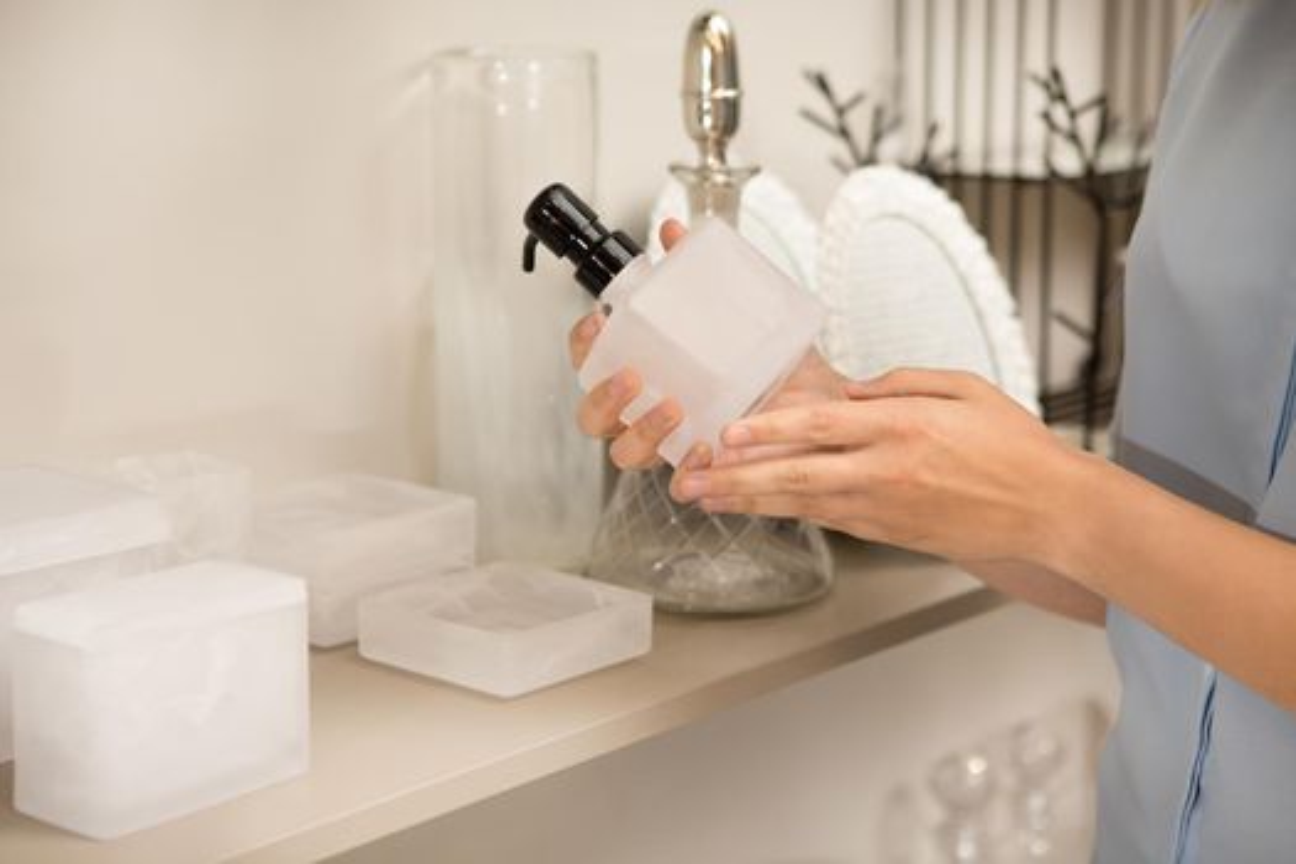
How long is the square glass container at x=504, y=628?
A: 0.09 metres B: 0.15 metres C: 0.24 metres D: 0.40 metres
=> B: 0.15 metres
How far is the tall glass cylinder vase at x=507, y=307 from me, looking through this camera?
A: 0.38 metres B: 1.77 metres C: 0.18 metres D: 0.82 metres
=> B: 1.77 metres
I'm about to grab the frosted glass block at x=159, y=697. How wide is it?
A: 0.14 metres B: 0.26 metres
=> A: 0.14 metres
